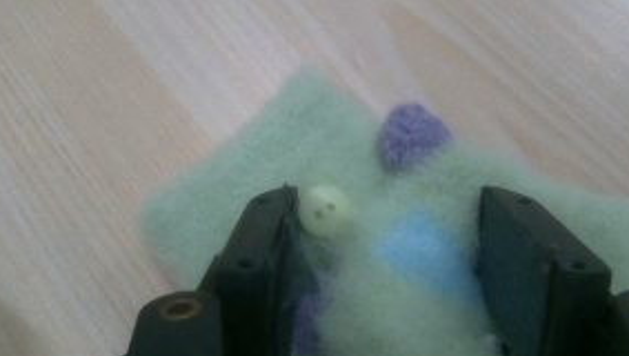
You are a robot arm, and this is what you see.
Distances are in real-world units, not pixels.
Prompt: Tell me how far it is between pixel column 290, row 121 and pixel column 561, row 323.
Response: Close to 0.078 metres.

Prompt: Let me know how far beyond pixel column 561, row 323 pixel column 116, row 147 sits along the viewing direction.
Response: It's 0.065 metres deeper.

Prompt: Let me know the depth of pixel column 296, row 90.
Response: Looks like 0.135 metres.

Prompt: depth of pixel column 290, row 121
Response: That's 0.123 metres.

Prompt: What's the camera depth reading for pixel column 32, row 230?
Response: The camera is 0.125 metres from pixel column 32, row 230.

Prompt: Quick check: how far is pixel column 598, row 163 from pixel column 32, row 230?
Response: Best guess: 0.147 metres.

